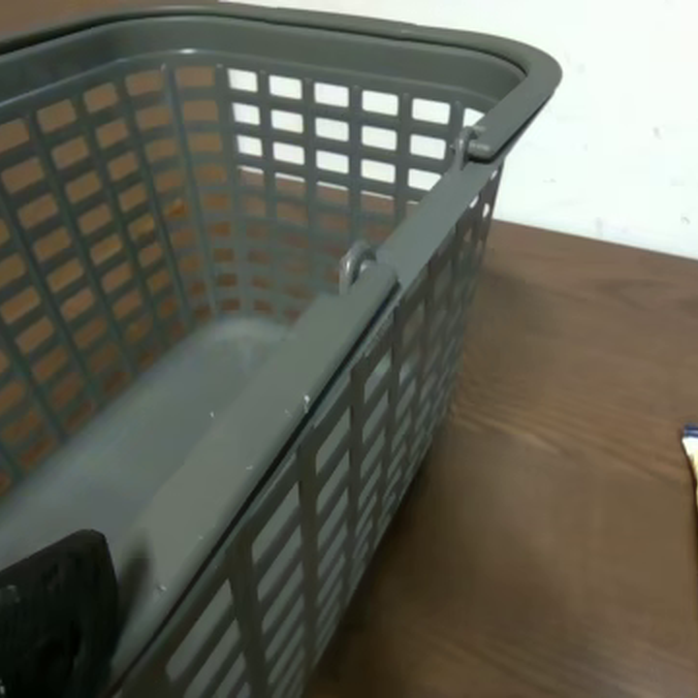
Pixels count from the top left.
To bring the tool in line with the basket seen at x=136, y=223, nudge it left.
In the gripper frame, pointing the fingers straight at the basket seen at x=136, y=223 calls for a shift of 198 millimetres left and 50 millimetres down.
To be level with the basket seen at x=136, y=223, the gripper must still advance 387 millimetres.
